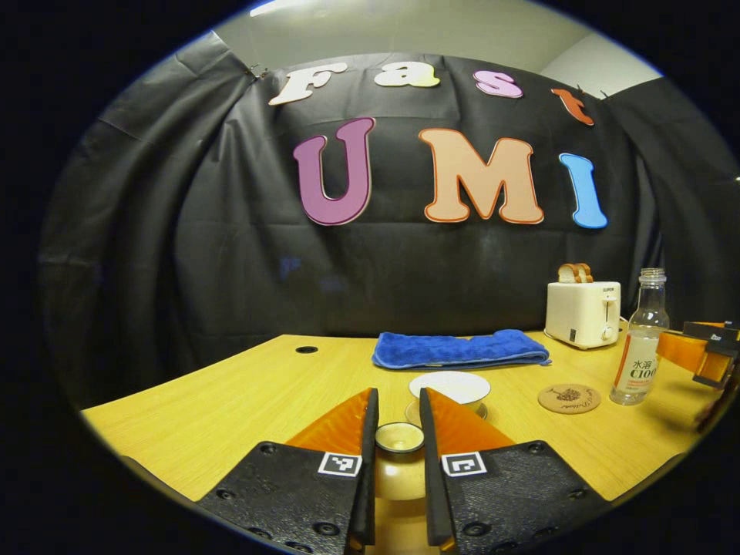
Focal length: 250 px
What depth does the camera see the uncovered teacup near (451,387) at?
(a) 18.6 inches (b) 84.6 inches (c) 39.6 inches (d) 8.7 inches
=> (d)
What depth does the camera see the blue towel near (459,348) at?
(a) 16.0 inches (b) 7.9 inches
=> (a)
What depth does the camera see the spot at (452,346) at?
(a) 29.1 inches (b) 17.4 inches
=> (b)
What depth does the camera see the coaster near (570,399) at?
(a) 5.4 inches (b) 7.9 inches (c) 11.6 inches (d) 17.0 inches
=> (b)
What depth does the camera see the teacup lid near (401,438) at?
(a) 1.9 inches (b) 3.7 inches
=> (b)
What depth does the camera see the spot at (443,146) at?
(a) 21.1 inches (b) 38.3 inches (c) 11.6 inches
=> (a)
